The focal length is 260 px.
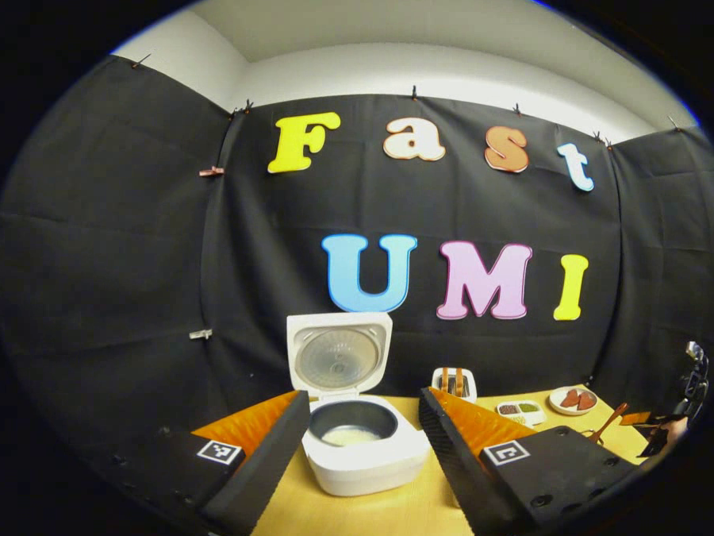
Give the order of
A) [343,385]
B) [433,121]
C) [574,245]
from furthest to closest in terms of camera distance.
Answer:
[433,121] > [574,245] > [343,385]

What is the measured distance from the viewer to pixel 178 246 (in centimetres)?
77.2

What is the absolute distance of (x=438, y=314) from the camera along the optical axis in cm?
83.4

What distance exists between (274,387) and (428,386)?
2.042 ft

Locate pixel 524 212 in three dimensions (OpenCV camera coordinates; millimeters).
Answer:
(613, -240, 766)

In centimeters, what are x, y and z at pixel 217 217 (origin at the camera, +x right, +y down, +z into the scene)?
(-57.3, -24.3, 91.6)

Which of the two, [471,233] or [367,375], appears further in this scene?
[471,233]

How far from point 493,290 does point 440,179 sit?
0.489 meters

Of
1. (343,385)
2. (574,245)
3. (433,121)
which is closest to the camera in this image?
(343,385)

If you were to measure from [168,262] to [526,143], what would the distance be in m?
1.476

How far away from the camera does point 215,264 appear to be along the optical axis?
2.980 feet

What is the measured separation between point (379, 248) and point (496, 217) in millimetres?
442

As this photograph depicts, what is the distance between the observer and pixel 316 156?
2.926ft

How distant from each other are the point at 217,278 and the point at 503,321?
3.598 feet

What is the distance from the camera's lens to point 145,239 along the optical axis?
0.620 meters

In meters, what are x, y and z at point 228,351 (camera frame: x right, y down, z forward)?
(-0.536, 0.384, 0.900)

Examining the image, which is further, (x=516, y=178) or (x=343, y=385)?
(x=516, y=178)

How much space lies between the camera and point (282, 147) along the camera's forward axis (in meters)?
0.902

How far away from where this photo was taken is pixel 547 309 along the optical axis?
2.402 feet

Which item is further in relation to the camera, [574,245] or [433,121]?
[433,121]

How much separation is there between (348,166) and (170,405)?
4.001 feet

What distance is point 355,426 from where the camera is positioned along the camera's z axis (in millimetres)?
545

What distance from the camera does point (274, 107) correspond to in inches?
36.42
